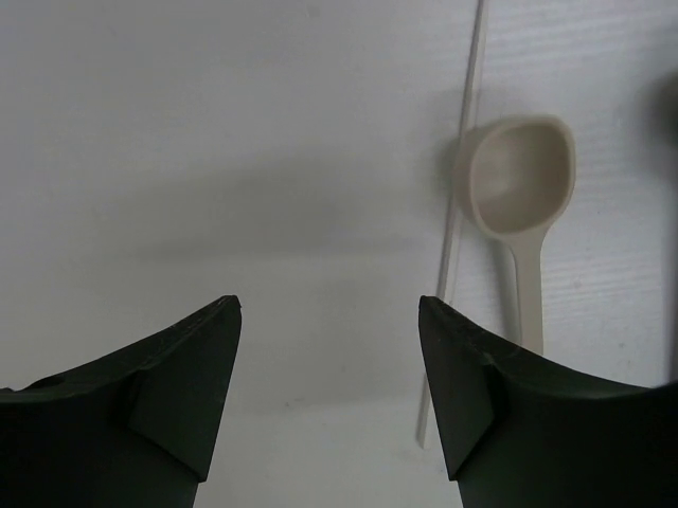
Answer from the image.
Input: How far off is pixel 270,207 from whoever took this picture? Give it in centimeters.
Output: Around 19.7 centimetres.
Input: How far off is pixel 214,476 from whoever took this picture? Give it in centimeters.
Output: Around 25.4 centimetres.
Input: How far off is pixel 139,67 from whoever took this picture? Give it in centimeters.
Output: Around 18.3 centimetres.
Input: How far off is pixel 325,193 from whoever took this picture? Give it in centimeters.
Output: Around 19.2 centimetres.
Input: How far off is pixel 65,94 from whoever took this picture? Give it in centimeters.
Output: Around 19.0 centimetres.
Input: How far off is pixel 635,214 from whoever took this picture? Give it in centimeters.
Output: Around 18.2 centimetres.
Input: camera to pixel 78,356 distance pls
Give it in centimeters.
Output: Around 23.5 centimetres.
